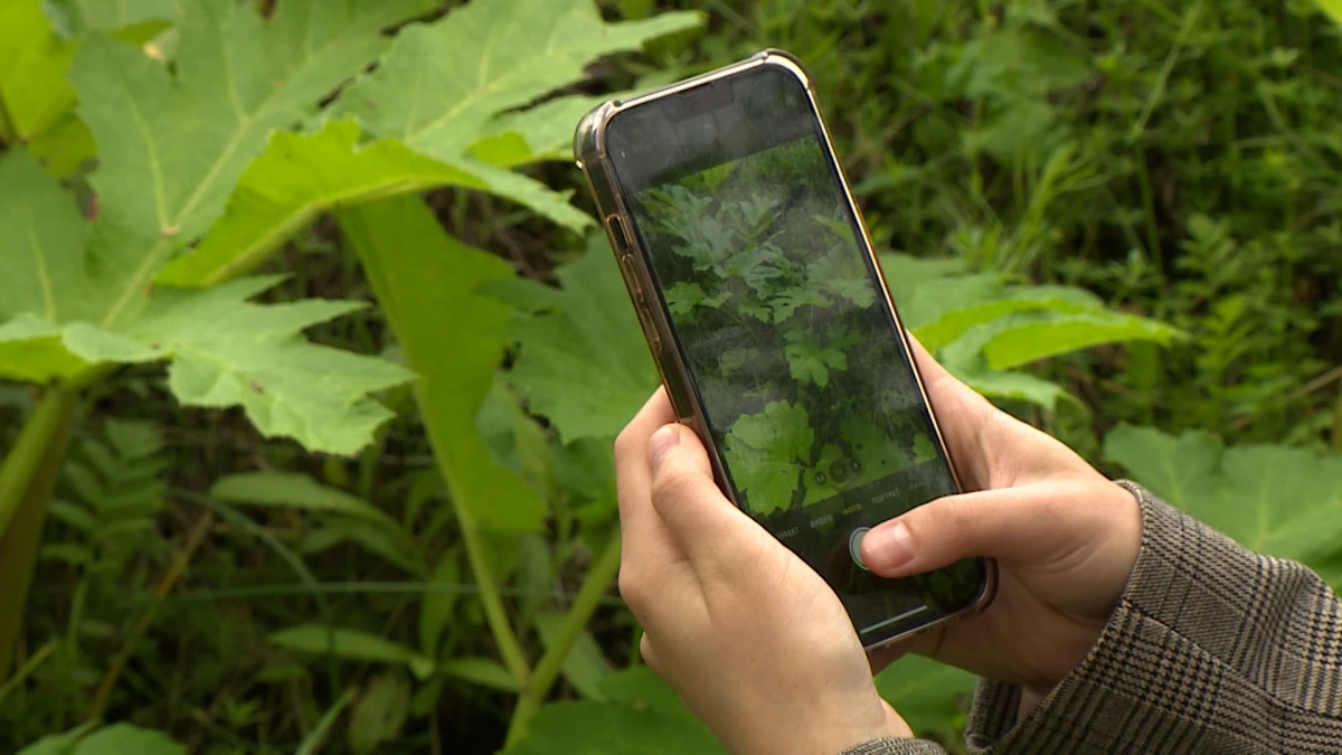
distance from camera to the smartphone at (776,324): 498 millimeters
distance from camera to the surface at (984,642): 524 millimeters
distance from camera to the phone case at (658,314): 486 millimeters
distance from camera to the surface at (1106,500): 479 millimeters
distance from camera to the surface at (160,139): 583 millimeters
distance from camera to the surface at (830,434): 500 millimeters
